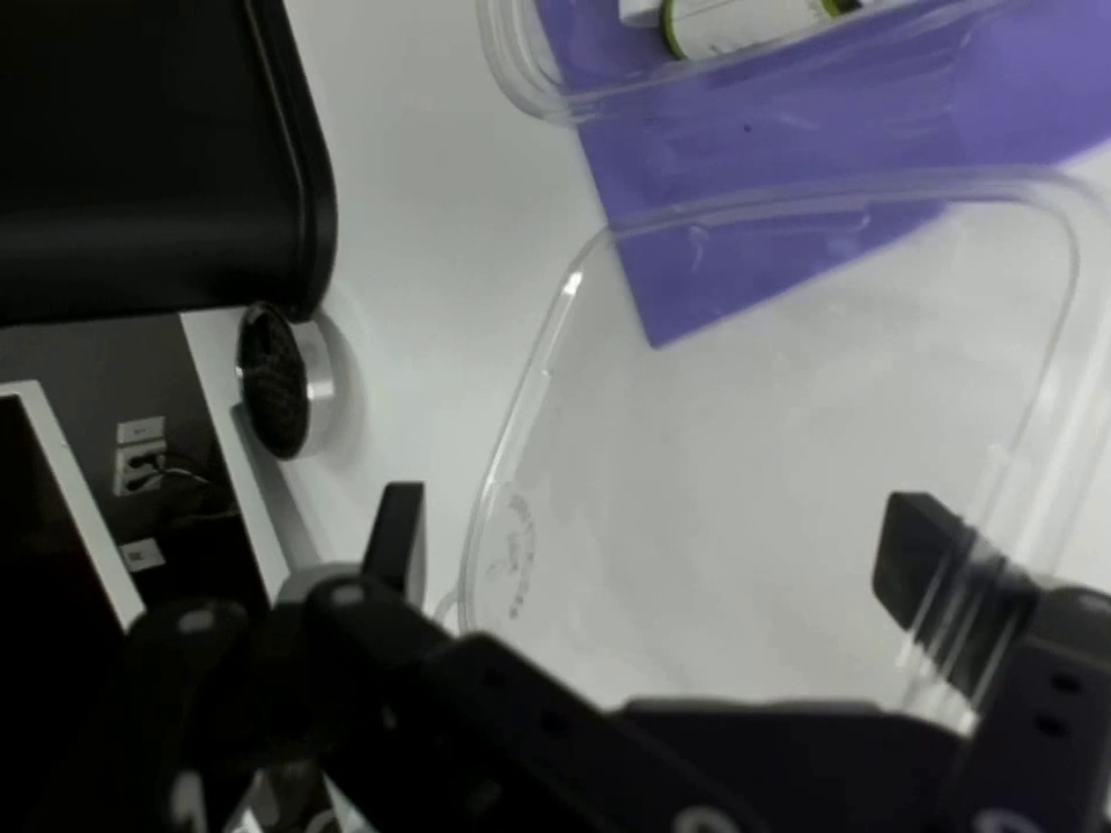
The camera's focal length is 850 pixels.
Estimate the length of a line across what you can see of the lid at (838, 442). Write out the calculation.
True size ≈ 19.3 cm
Edges: (541, 331), (1066, 527)
Size in pixels = √((1066 − 541)² + (527 − 331)²) = 560 px
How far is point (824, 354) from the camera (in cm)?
25.8
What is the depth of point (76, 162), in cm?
40.6
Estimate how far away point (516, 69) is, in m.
0.331
